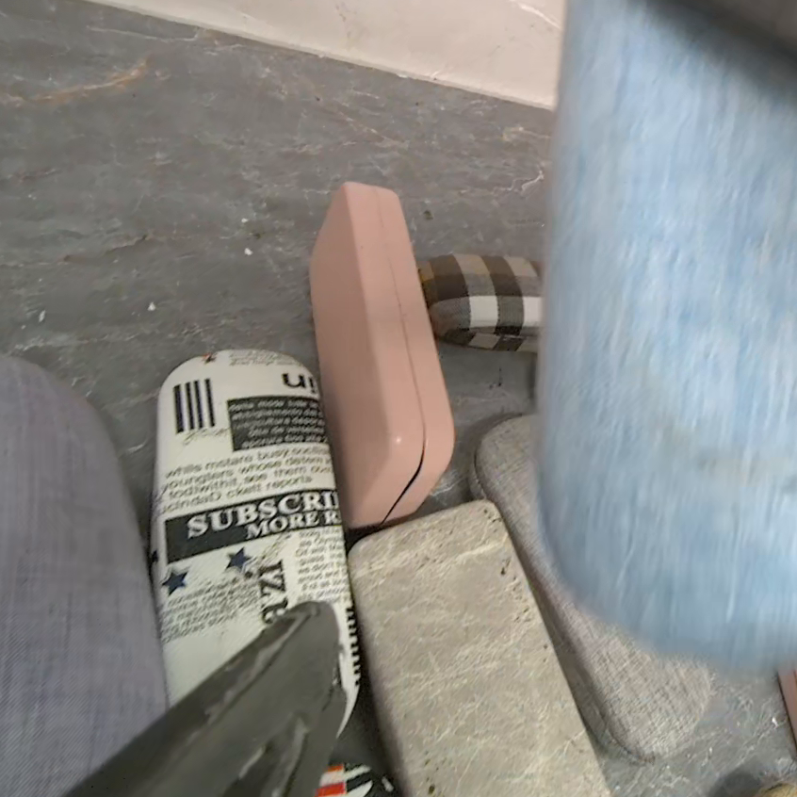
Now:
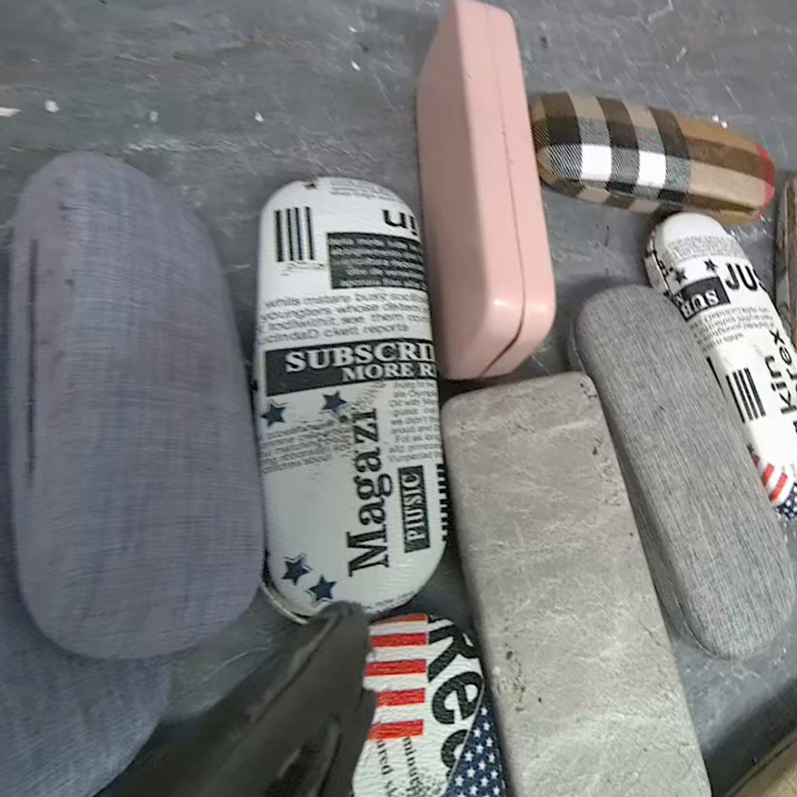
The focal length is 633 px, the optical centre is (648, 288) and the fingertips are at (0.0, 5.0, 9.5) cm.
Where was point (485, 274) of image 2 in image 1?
[385, 423]
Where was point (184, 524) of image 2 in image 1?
[86, 694]
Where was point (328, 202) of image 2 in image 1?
[227, 372]
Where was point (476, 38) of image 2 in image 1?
[365, 215]
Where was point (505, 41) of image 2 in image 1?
[392, 216]
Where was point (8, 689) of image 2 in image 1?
out of view
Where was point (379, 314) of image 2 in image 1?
[282, 469]
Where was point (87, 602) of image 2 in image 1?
out of view
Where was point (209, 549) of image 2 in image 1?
[111, 719]
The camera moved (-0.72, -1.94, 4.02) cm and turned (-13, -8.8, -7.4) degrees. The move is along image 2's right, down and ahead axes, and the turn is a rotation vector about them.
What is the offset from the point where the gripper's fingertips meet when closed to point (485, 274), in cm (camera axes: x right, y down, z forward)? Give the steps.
Match in image 1: (385, 423)
Lens distortion: small, but non-square pixels can throw off triangulation
Depth ≈ 23.8 cm
Right of the camera = (x - centre x) · depth / focal length = (485 - 648) · 23.8 / 633 = -6.1 cm
Down from the camera = (y - centre y) · depth / focal length = (274 - 288) · 23.8 / 633 = -0.5 cm
Offset = (right, down, depth) - fingertips = (-6.1, -0.5, 23.8) - (0.0, 5.0, 9.5) = (-6.1, -5.5, 14.3) cm
Between the fingers? no
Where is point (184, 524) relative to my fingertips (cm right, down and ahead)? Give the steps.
Match in image 1: (86, 694)
Lens distortion: small, but non-square pixels can throw off triangulation
Depth ≈ 17.6 cm
Right of the camera ≈ -12.9 cm
Down from the camera ≈ 6.2 cm
Offset = (right, down, depth) - fingertips = (-12.9, 6.2, 17.6) - (0.0, 5.0, 9.5) = (-12.9, 1.2, 8.1) cm
Between the fingers? no
